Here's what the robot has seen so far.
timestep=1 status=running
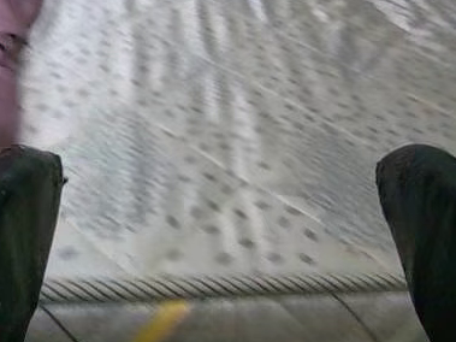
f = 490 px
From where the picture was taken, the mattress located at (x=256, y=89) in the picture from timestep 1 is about 386 millimeters away.
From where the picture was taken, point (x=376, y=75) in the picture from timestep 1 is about 450 millimeters away.
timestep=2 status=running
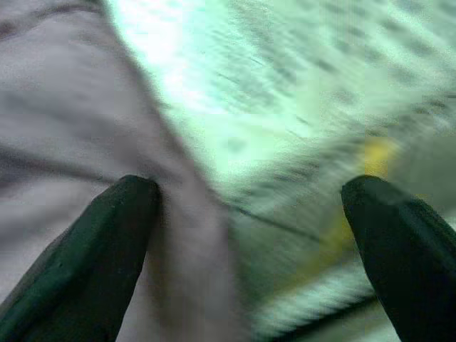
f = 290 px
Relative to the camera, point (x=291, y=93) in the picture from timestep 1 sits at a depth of 394 millimeters.
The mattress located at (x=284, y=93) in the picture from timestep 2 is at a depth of 123 millimeters.
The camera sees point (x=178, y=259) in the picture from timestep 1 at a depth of 251 millimeters.
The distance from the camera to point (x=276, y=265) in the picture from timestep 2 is 106 millimeters.
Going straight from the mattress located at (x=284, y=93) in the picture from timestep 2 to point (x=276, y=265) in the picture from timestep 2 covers 69 millimeters.
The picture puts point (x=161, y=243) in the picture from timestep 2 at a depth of 95 millimeters.
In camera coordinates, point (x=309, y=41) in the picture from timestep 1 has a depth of 470 millimeters.
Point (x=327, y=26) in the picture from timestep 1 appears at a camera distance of 504 millimeters.
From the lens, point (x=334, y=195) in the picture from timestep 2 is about 103 millimeters away.
